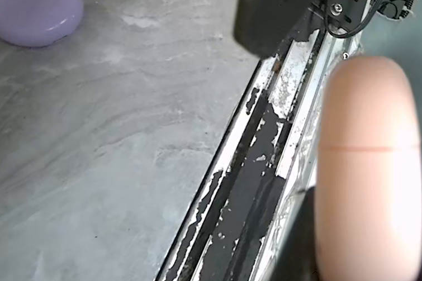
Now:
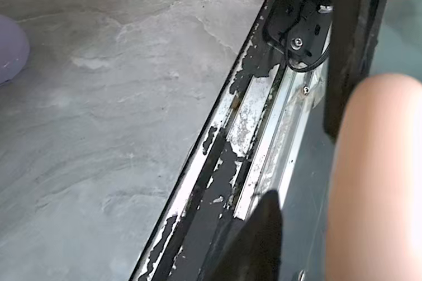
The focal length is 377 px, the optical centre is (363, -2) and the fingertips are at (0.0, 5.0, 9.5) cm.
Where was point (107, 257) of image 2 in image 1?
[159, 205]
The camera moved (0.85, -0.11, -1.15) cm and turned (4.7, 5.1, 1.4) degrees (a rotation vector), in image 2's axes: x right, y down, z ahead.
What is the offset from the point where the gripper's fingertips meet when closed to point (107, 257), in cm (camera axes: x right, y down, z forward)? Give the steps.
In image 1: (159, 205)
Lens distortion: small, but non-square pixels can throw off triangulation
Estimated depth: about 24.1 cm
Right of the camera: about -16.4 cm
Down from the camera: about 15.5 cm
Offset = (right, down, depth) - fingertips = (-16.4, 15.5, 24.1) - (0.0, 5.0, 9.5) = (-16.4, 10.5, 14.6) cm
Would closing now pinch that exact spot? no
